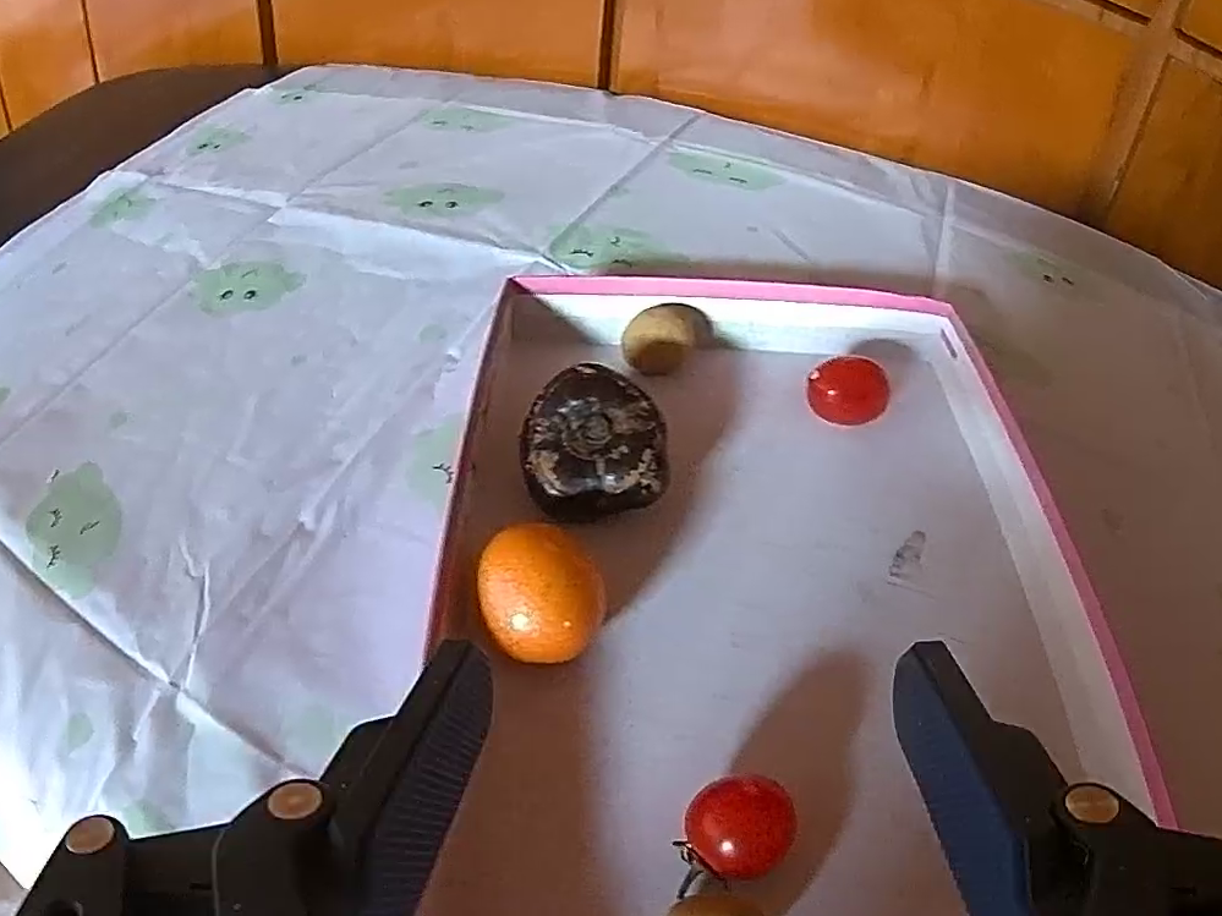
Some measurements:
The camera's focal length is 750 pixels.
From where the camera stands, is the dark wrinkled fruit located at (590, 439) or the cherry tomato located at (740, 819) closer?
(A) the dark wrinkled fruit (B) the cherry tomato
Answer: (B)
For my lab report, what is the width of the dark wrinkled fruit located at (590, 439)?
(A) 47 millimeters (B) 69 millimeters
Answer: (A)
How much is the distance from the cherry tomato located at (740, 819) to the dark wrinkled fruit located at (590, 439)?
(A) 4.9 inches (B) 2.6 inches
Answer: (A)
